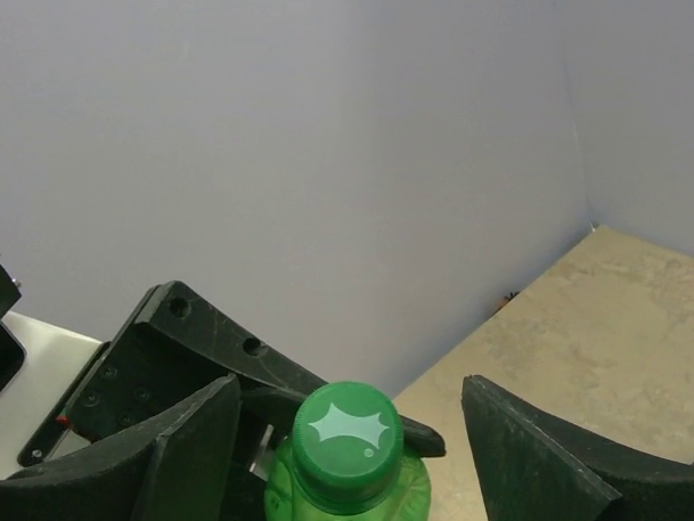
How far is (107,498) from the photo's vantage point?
66 mm

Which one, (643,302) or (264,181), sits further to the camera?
(643,302)

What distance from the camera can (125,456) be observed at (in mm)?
79

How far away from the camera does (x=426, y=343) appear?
2.662 feet

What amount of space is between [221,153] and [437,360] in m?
0.492

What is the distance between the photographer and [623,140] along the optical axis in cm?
72.7

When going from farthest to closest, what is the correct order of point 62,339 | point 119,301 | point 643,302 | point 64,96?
point 643,302 → point 119,301 → point 64,96 → point 62,339

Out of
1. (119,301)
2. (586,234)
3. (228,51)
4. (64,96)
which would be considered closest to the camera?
(64,96)

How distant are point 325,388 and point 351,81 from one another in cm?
53.5

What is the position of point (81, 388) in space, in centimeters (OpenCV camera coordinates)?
(-9.4, 4.5, 17.6)

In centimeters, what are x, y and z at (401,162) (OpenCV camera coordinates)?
(7.5, -13.3, 67.7)

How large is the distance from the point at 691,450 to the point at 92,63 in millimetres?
765

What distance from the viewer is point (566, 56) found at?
72.6 cm

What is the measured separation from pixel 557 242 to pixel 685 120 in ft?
0.942

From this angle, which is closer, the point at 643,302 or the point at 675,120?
the point at 675,120

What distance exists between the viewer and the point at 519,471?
0.095m

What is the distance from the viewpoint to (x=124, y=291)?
0.579 metres

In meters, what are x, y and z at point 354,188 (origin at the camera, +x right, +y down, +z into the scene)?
(0.011, -0.095, 0.661)

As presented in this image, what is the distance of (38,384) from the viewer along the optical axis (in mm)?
176

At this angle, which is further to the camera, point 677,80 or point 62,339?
point 677,80

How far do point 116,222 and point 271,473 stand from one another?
0.459m

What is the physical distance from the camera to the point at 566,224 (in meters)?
0.856

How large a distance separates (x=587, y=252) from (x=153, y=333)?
81.0 cm
